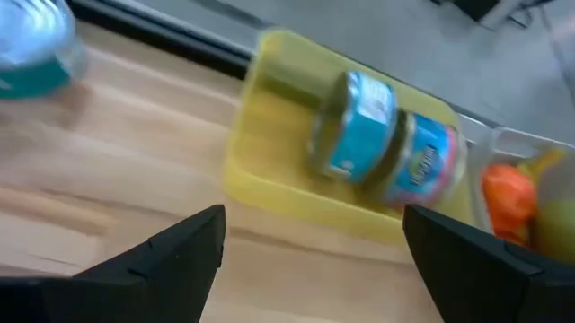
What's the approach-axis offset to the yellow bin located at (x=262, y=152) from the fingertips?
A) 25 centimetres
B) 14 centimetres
B) 14 centimetres
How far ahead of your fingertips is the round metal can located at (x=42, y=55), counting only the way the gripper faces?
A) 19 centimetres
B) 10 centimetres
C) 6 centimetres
B) 10 centimetres
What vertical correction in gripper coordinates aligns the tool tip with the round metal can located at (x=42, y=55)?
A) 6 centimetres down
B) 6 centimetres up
B) 6 centimetres up
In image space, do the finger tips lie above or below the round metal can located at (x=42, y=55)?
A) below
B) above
A) below
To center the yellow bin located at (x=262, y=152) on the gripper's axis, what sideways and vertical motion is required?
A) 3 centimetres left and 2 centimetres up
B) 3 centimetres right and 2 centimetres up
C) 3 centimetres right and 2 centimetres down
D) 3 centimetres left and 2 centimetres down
D) 3 centimetres left and 2 centimetres down
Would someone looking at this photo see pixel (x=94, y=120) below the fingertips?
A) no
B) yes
A) no
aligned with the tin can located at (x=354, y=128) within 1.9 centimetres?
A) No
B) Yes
A) No
